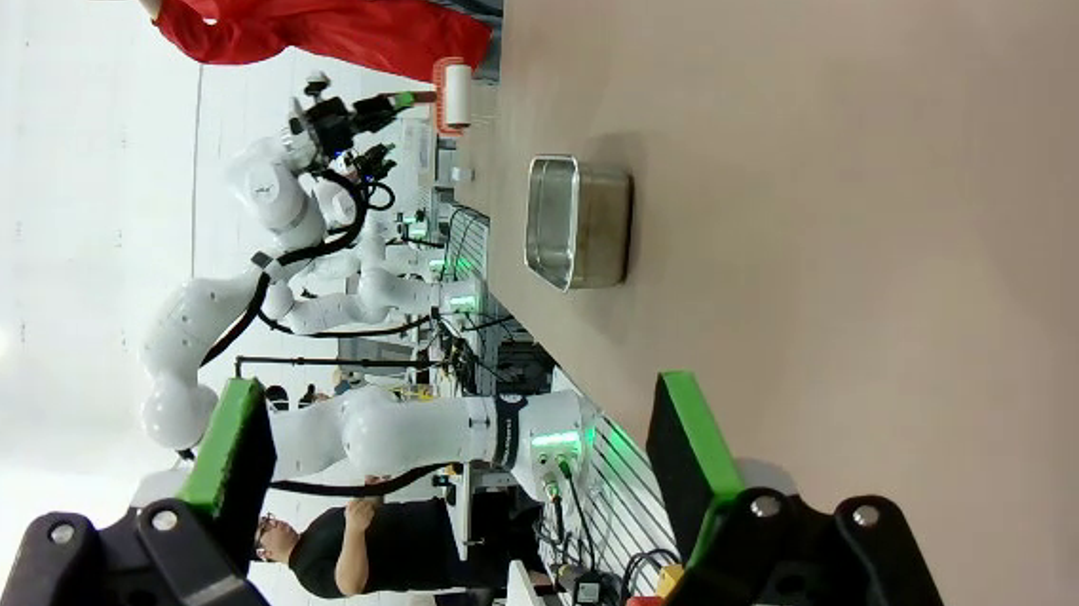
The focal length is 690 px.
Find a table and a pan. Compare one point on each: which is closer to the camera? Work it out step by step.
Table: at (813, 25), depth ~ 35.3 cm
Pan: at (578, 221), depth ~ 59.6 cm
Depths: 35.3 < 59.6
Answer: table
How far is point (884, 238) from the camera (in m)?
0.294
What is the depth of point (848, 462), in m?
0.300
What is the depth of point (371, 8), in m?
1.737
